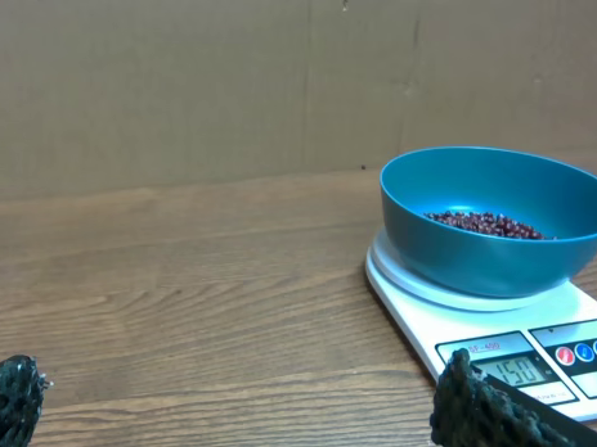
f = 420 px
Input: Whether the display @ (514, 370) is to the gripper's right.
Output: yes
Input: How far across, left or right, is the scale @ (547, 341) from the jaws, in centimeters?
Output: right by 21.5 cm
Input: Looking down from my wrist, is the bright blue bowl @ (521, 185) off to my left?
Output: no
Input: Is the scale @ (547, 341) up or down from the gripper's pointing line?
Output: down
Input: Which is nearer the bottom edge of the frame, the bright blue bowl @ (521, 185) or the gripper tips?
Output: the gripper tips
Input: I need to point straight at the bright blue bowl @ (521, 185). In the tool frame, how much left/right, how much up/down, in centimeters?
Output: right by 25.2 cm / down by 5.6 cm
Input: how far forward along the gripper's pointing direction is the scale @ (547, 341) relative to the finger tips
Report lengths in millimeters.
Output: about 160 mm
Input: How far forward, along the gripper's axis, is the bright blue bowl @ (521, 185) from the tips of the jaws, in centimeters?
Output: about 28.9 cm
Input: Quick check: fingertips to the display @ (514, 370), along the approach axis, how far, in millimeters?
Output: about 137 mm
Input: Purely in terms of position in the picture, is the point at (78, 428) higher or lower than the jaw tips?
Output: lower
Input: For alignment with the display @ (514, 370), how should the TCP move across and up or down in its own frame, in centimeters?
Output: right by 18.0 cm / down by 13.2 cm
